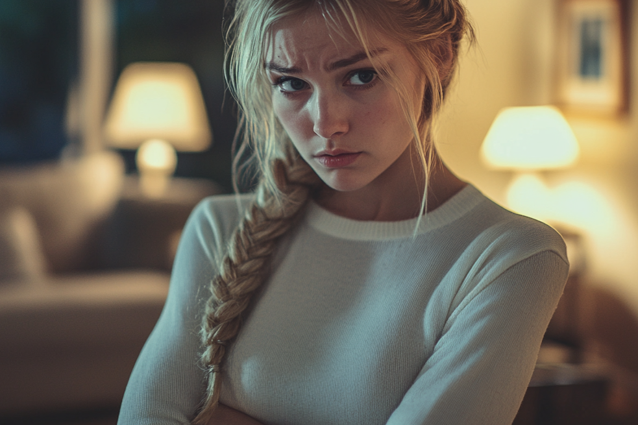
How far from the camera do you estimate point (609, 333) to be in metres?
4.21

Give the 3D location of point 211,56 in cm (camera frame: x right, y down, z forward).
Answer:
(-65, -94, 471)

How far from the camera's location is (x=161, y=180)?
13.8ft

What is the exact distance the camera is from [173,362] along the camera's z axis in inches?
41.4

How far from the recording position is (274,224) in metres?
1.09

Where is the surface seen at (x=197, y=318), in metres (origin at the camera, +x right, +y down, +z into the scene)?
(-0.16, 0.14, 1.07)

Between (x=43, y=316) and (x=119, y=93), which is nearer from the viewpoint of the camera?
(x=43, y=316)

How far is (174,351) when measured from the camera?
3.47ft

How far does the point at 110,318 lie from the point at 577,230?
8.19 feet

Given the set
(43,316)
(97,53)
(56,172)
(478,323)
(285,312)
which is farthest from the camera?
(97,53)

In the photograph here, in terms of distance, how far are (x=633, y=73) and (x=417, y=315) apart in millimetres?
3443

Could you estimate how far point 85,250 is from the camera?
150 inches

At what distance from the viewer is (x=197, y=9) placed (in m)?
4.64

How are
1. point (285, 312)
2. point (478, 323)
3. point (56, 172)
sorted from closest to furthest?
1. point (478, 323)
2. point (285, 312)
3. point (56, 172)

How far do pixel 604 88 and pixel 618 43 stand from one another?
26 cm

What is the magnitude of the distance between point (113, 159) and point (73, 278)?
30.2 inches

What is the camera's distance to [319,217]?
1109mm

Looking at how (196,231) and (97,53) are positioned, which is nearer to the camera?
(196,231)

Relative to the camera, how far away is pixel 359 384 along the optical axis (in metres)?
0.94

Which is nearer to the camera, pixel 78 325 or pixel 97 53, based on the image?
pixel 78 325

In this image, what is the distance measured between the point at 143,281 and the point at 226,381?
8.33 feet

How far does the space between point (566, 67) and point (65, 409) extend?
3242mm

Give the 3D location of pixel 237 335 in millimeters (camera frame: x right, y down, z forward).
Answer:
(-107, 162, 1045)
